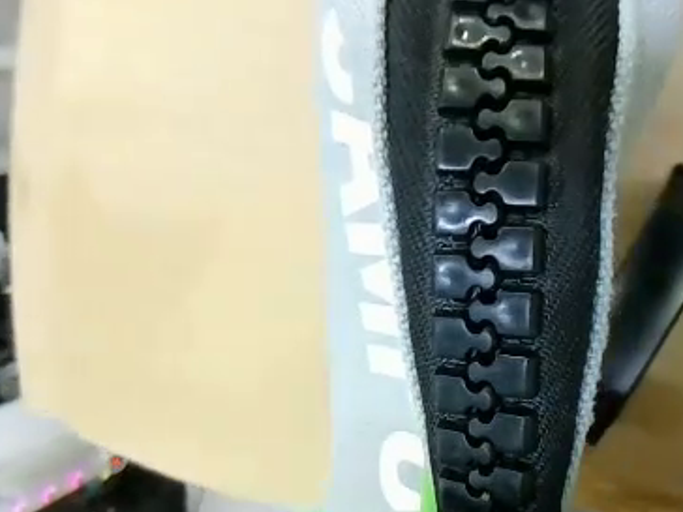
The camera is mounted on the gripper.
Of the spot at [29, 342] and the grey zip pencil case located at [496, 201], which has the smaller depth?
It's the grey zip pencil case located at [496, 201].
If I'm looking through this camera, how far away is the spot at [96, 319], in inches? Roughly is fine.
12 inches.
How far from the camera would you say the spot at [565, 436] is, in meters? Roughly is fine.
Looks like 0.08 meters.
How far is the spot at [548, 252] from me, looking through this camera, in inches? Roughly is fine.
Close to 3 inches.
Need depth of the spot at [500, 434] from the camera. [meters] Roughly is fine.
It's roughly 0.08 meters from the lens.
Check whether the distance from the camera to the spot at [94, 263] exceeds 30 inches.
no
